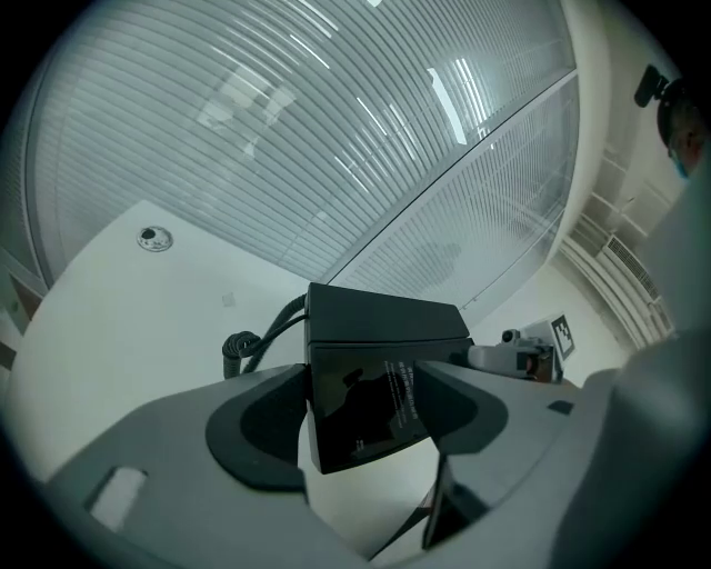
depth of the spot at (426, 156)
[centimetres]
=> 35 cm or so.
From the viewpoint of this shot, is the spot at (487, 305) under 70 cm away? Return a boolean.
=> False
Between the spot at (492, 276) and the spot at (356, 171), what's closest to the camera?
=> The spot at (356, 171) is closer.
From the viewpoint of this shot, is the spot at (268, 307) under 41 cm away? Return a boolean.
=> True
